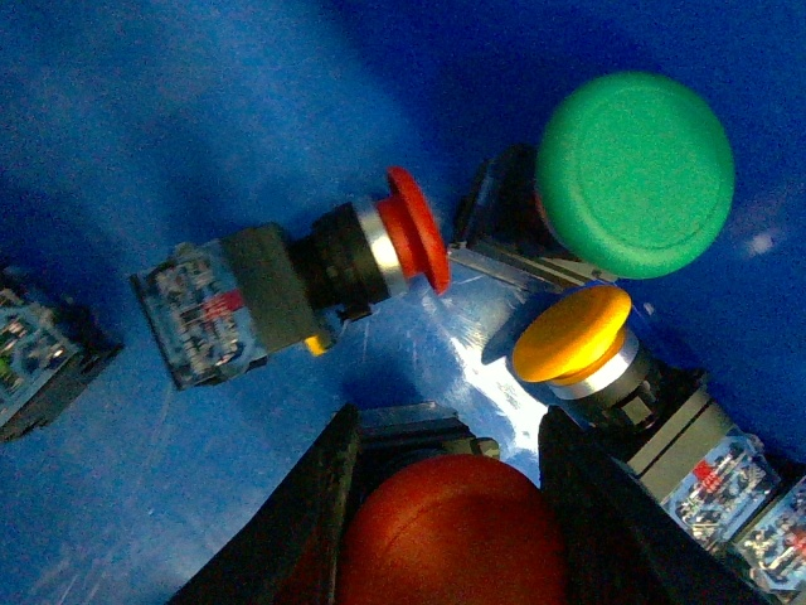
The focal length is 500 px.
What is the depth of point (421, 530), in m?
0.077
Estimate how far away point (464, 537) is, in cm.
7.7
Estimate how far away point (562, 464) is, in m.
0.082
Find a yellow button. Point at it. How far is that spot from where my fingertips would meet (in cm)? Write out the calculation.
Where the fingertips would meet: pixel (446, 415), depth ~ 10.2 cm
Yellow button: pixel (574, 333), depth ~ 13.3 cm
Forward = object depth - fingertip depth = 13.3 - 10.2 = 3.1 cm
Right of the fingertips ~ 3.7 cm
Down from the fingertips ~ -1.5 cm
Straight-line distance = sqrt(forward**2 + right**2 + down**2) = sqrt(3.1**2 + 3.7**2 + (-1.5)**2) = 5.1 cm
